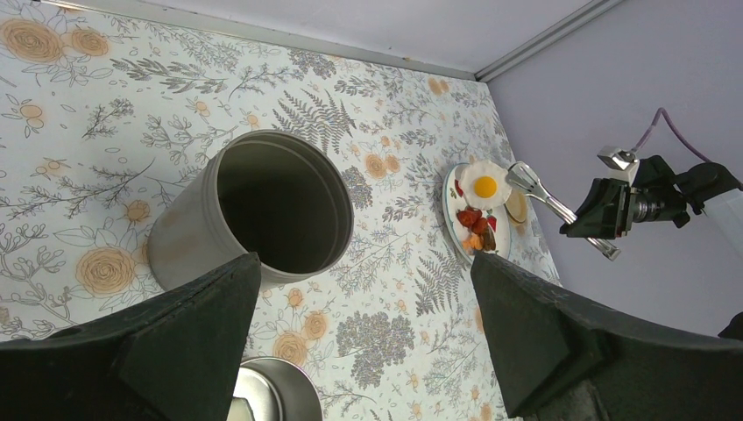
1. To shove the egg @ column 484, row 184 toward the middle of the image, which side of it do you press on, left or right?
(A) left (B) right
(B)
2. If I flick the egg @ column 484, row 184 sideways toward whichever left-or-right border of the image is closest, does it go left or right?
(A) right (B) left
(A)
